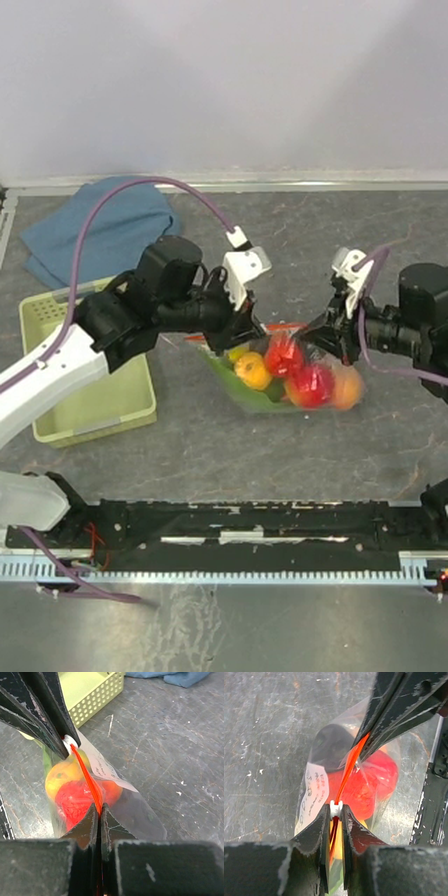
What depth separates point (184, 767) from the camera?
0.41m

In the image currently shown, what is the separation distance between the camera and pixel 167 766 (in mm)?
410

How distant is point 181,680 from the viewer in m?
0.47

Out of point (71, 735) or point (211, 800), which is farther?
point (211, 800)

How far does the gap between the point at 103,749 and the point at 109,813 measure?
1.087 feet

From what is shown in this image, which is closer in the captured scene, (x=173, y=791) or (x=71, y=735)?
(x=71, y=735)

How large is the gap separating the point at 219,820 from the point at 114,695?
38.0cm

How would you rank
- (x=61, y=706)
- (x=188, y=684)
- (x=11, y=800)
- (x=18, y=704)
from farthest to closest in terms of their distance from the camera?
(x=188, y=684)
(x=11, y=800)
(x=61, y=706)
(x=18, y=704)

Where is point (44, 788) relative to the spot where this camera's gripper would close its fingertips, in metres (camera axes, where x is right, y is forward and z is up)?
(-0.145, 0.260, 0.007)

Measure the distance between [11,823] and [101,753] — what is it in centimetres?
25.6

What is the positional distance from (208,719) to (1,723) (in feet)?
1.76

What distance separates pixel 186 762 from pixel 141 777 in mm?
106

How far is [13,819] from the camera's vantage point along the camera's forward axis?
388 millimetres

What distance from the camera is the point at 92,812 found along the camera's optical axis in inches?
4.69

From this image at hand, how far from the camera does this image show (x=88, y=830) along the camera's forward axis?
8.9 cm

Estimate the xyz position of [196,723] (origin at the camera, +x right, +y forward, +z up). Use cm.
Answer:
(20.1, 44.4, 14.4)

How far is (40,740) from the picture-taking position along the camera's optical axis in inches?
5.91

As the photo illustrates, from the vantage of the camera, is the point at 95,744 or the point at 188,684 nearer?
the point at 95,744

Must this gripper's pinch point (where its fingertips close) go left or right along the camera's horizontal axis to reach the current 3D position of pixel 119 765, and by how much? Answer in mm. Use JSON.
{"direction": "right", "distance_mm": 27}

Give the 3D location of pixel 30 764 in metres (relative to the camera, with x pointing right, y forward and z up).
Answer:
(-0.200, 0.433, 0.047)

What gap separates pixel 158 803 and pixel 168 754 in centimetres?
11.8

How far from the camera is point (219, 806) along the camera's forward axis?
37.4 centimetres

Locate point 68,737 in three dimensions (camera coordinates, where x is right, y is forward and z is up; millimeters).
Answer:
(-36, 146, 38)

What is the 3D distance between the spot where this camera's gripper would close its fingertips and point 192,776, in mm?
311

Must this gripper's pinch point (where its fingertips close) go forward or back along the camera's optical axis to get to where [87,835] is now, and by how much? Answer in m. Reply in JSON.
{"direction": "back", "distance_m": 0.066}

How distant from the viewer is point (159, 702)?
18.59 inches

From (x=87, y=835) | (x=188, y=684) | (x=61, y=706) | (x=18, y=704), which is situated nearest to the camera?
(x=87, y=835)
